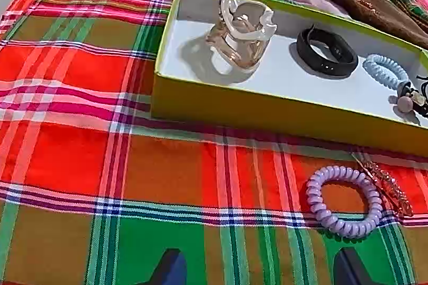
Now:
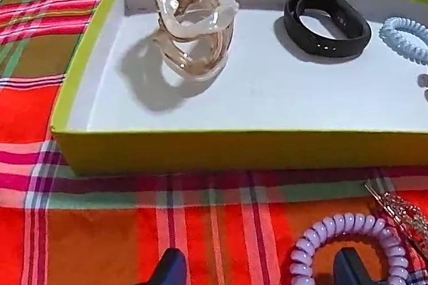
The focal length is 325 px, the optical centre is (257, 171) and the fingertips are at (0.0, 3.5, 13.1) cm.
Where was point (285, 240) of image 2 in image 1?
[301, 178]
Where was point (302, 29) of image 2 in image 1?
[311, 52]
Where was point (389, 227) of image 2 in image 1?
[368, 179]
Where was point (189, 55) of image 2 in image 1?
[238, 53]
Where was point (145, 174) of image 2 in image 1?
[208, 123]
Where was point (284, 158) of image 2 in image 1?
[303, 125]
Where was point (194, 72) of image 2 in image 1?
[241, 65]
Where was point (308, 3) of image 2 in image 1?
[314, 36]
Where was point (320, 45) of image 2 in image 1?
[323, 65]
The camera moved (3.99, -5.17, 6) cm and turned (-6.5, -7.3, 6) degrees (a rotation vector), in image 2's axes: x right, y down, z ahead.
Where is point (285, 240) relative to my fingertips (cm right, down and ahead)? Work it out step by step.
In image 1: (301, 178)
Lens distortion: small
Corrected for the turn = (301, 178) rotated by (6.5, 7.3, -6) degrees = (343, 134)
Disparity in y = 134 − 240 = -106 px
Pixels from centre = 134 − 171 = -37 px
Depth = (focal length × move down − pixels from centre × move ahead) ÷ disparity = (325 × (-5.17) − (-37) × 6) ÷ (-106) = (-1680.25 − (-222)) ÷ (-106) = -1458.25 ÷ (-106) = 13.8 cm
Right of the camera = (x − centre x) × depth ÷ focal length = (285 − 257) × 13.8 ÷ 325 = 1.2 cm
Down from the camera = (y − centre y) × depth ÷ focal length = (240 − 171) × 13.8 ÷ 325 = 2.9 cm
Offset = (right, down, depth) − fingertips = (1.2, 2.9, 13.8) − (0.0, 3.5, 13.1) = (1.2, -0.6, 0.7) cm
Between the fingers? maybe
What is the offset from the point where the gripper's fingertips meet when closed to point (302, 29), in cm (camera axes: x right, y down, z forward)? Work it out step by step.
In image 1: (311, 52)
Lens distortion: large, but it has little effect on this depth
Corrected for the turn = (311, 52) rotated by (6.5, 7.3, -6) degrees = (343, -4)
Disparity in x = 343 − 302 = 41 px
Pixels from centre = 343 − 257 = 86 px
Depth = (focal length × move right − pixels from centre × move ahead) ÷ disparity = (325 × 3.99 − 86 × 6) ÷ 41 = (1296.75 − 516) ÷ 41 = 780.75 ÷ 41 = 19.0 cm
Right of the camera ≈ 2.8 cm
Down from the camera ≈ -9.0 cm
Offset = (right, down, depth) − fingertips = (2.8, -9.0, 19.0) − (0.0, 3.5, 13.1) = (2.8, -12.5, 5.9) cm
Between the fingers? no
